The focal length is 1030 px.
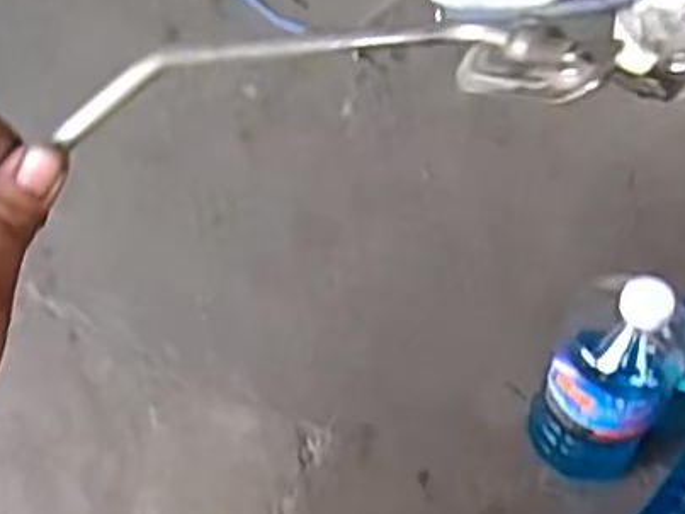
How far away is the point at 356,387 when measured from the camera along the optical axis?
98.7cm

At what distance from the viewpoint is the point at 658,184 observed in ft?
3.917

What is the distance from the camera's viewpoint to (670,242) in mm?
1182

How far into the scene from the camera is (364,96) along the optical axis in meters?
1.187

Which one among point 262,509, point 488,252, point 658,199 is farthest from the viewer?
point 658,199

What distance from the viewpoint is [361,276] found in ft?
3.386

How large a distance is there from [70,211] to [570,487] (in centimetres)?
57.2

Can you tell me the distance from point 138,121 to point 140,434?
0.356 m

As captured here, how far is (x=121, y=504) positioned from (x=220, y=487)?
0.288 ft

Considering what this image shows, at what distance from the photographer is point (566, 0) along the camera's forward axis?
1.273m

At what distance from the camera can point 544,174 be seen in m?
1.217

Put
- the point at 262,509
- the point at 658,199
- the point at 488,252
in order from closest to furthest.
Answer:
the point at 262,509
the point at 488,252
the point at 658,199

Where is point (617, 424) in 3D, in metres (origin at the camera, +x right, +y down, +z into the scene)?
(0.216, 0.130, 0.838)

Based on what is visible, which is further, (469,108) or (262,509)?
(469,108)

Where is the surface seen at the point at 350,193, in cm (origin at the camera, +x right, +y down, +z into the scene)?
(0.8, -6.6, 105.8)

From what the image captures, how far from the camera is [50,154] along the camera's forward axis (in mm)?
365

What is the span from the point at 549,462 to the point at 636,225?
372mm

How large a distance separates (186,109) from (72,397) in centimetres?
35.1

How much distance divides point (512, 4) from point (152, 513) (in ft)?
2.419

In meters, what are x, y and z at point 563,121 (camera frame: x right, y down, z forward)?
(0.259, -0.160, 1.211)

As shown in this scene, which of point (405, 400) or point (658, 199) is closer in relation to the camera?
point (405, 400)

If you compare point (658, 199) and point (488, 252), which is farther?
point (658, 199)

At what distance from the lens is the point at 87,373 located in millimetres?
990
